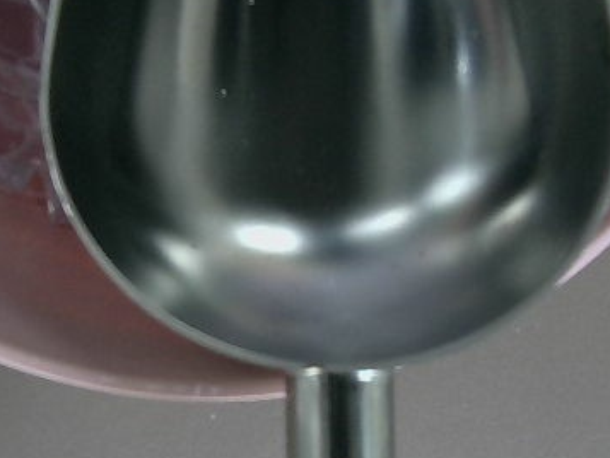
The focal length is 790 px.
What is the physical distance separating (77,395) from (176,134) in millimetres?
128

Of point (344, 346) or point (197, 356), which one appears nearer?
point (344, 346)

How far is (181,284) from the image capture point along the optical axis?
127 mm

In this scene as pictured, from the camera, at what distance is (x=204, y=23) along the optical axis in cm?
14.2

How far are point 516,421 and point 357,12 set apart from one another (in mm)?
170

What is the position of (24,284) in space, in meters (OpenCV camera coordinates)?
(-0.061, 0.012, 0.170)

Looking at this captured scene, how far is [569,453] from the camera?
0.882 ft

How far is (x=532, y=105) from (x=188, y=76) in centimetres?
5.9

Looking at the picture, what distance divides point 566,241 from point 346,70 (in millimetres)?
47

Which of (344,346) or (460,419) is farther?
(460,419)

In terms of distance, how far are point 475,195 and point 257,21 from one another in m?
0.049

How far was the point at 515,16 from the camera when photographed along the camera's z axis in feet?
0.463

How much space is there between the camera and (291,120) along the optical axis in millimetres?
138

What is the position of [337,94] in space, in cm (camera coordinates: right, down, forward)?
(0.6, -2.3, 13.9)

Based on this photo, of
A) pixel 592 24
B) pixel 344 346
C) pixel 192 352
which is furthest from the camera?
pixel 192 352

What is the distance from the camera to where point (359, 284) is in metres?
0.127

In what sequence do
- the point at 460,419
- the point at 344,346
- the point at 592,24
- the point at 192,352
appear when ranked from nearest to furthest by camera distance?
the point at 344,346
the point at 592,24
the point at 192,352
the point at 460,419

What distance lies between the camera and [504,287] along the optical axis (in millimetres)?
128

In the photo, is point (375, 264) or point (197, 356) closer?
point (375, 264)

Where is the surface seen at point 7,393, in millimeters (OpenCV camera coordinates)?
(-89, 50, 231)

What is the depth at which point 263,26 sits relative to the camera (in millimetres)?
143

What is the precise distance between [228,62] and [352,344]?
0.183 ft

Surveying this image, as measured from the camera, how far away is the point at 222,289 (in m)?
0.127
